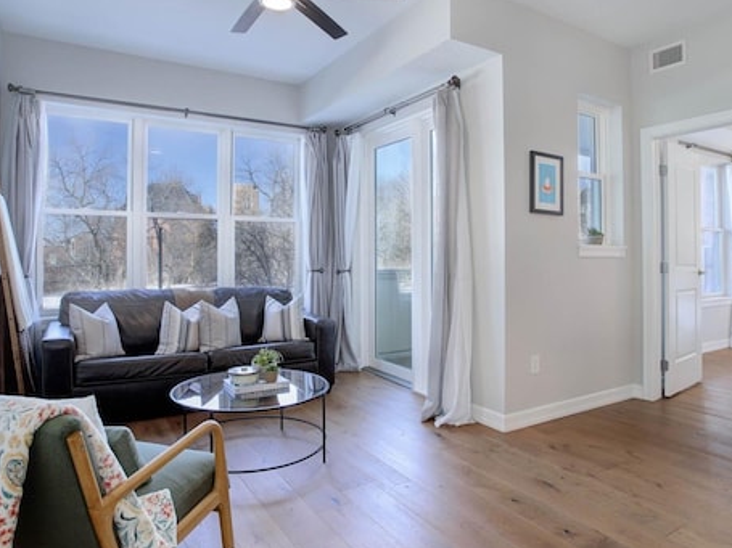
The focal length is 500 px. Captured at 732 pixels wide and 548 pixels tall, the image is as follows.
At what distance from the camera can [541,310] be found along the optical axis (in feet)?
11.6

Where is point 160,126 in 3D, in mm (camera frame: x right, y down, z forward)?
(-1887, -1366, 4602)

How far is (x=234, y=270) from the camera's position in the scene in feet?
16.3

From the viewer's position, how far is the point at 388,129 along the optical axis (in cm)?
472

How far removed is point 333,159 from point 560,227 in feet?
8.19

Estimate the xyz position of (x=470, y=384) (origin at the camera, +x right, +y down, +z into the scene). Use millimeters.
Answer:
(755, 793, 3591)

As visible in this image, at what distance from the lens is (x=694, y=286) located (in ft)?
14.2

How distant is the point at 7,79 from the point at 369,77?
9.21 ft

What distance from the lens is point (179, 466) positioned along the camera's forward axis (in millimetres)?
1948

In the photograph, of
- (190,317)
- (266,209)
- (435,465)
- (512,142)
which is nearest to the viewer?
(435,465)

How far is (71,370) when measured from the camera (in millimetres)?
3468

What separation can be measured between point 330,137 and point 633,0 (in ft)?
9.77

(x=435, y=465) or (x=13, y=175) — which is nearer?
(x=435, y=465)

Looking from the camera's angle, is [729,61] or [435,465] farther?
[729,61]

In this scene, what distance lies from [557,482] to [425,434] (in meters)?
0.96

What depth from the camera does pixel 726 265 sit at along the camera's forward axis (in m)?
6.51

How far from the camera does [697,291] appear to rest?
439 cm

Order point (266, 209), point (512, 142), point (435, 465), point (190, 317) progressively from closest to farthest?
point (435, 465), point (512, 142), point (190, 317), point (266, 209)

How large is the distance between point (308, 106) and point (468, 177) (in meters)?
2.16

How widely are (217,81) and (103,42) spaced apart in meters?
0.98

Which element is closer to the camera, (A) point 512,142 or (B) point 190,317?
(A) point 512,142

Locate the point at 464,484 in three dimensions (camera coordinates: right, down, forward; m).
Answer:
(0.51, 1.08, 2.60)

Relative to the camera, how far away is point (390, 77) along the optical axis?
12.4 ft
